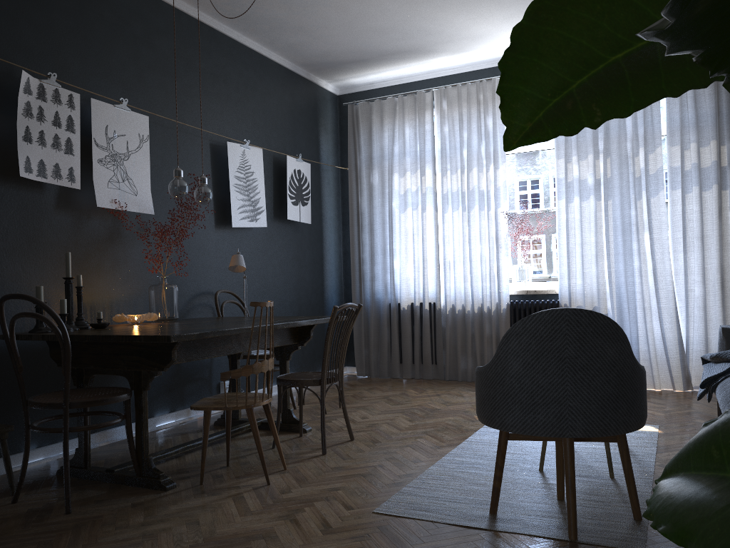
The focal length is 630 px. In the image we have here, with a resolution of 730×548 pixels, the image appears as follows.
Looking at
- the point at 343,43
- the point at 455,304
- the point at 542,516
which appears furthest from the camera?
the point at 455,304

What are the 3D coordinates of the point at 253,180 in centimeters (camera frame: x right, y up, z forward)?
(-91, 85, 515)

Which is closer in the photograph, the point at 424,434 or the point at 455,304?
the point at 424,434

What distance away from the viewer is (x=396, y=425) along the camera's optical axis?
4.11 meters

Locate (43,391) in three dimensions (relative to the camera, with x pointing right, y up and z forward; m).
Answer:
(-1.78, -0.59, 3.50)

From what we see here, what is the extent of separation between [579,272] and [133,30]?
395 centimetres

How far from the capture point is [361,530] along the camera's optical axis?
7.70 feet

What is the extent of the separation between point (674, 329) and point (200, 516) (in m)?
4.10

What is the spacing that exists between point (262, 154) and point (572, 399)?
12.3 feet

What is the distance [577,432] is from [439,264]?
12.6 feet

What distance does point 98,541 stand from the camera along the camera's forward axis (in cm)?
232

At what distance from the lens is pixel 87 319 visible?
3.77m

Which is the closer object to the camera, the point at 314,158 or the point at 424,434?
the point at 424,434

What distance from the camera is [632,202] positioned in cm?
526

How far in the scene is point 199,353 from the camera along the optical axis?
10.4 ft

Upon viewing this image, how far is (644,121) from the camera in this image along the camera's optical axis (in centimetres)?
519

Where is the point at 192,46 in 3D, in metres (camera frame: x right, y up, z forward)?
(-1.28, 1.76, 4.68)

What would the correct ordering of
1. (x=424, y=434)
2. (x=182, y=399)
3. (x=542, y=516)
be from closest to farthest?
(x=542, y=516) < (x=424, y=434) < (x=182, y=399)

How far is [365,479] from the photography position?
9.73 feet

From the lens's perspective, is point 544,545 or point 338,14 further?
point 338,14

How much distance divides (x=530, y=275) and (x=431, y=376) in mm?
1332

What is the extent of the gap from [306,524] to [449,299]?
12.3 ft

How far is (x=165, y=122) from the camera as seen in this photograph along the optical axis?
4405 millimetres
